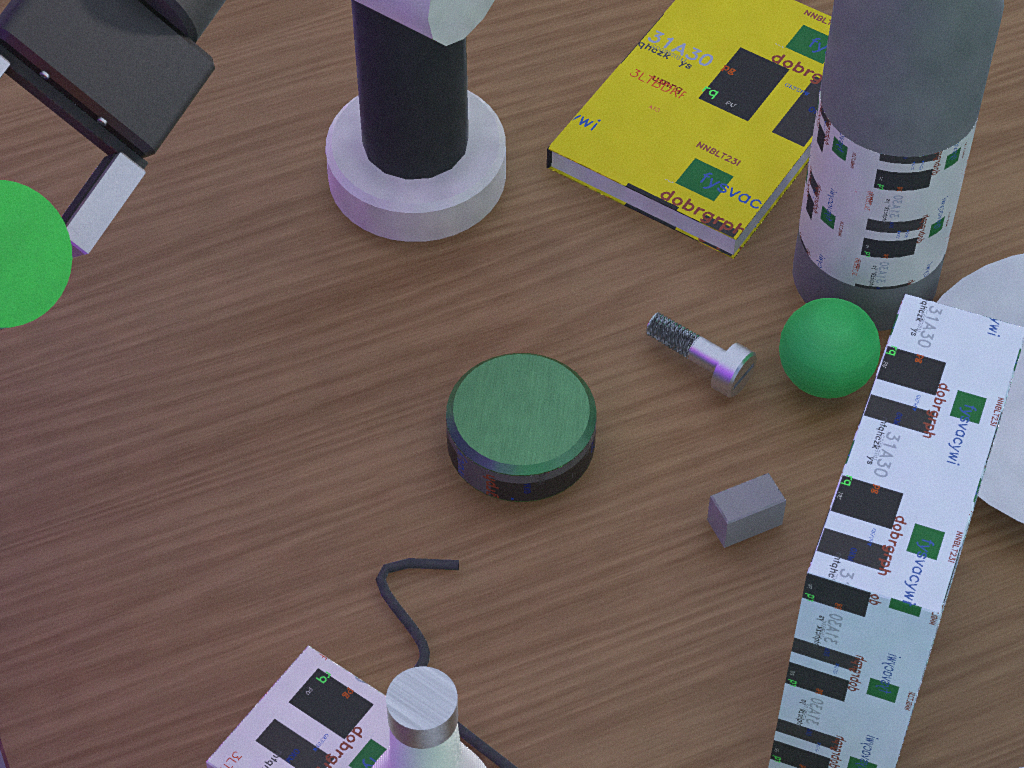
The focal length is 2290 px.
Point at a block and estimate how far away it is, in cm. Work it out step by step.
Location: (746, 510)
Opposite edges: (710, 524), (782, 495)
Span in pixels = √((782 − 710)² + (524 − 495)²) = 78 px
Physical span ≈ 4.3 cm
Distance from the camera = focal length × physical span / span in pixels = 2290 × 4.3 / 78 = 126.2 cm
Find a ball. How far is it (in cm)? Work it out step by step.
Location: (829, 348)
Opposite edges: (830, 298), (830, 397)
Span in pixels = 397 − 298 = 99 px
Physical span ≈ 5.6 cm
Distance from the camera = focal length × physical span / span in pixels = 2290 × 5.6 / 99 = 129.5 cm
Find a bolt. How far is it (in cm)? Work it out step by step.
Location: (706, 354)
Opposite edges: (649, 322), (748, 378)
Span in pixels = √((748 − 649)² + (378 − 322)²) = 114 px
Physical span ≈ 6.7 cm
Distance from the camera = focal length × physical span / span in pixels = 2290 × 6.7 / 114 = 134.6 cm
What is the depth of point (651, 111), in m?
1.45
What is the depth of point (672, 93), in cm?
145.4
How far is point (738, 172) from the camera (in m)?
1.42
